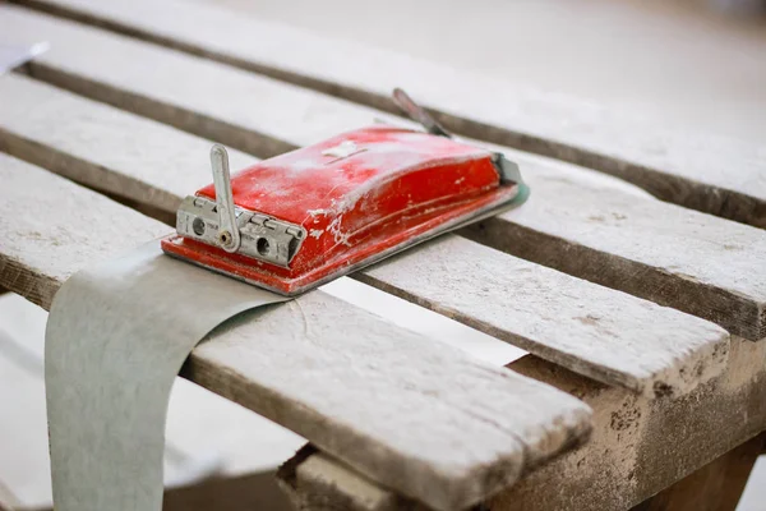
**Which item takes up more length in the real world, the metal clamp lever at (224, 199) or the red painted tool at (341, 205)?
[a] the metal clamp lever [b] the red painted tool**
b

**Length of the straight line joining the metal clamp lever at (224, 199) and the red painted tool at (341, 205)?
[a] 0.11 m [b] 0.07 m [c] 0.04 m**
b

